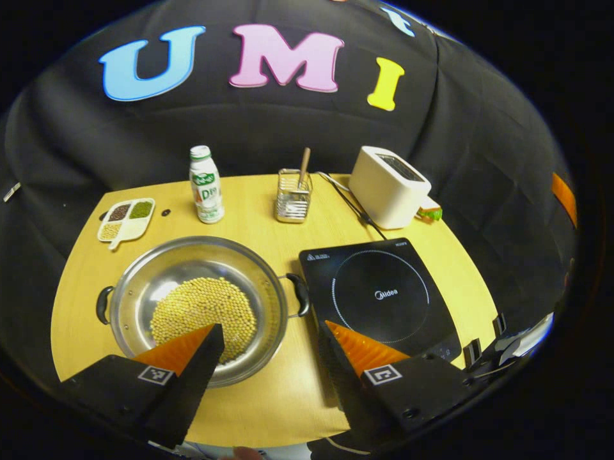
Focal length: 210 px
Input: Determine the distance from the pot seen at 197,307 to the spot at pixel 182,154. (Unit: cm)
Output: Estimated: 53.8 centimeters.
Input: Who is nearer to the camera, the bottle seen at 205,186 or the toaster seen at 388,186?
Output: The bottle sits closer.
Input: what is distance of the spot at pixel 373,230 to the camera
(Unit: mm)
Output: The spot at pixel 373,230 sits about 511 millimeters away.
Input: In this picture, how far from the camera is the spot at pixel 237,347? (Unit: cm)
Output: 25.5 centimeters.
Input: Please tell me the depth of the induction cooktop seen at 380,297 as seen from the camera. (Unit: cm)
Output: 30.7 centimeters or so.
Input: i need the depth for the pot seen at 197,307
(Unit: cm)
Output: It's about 29.2 centimeters away.
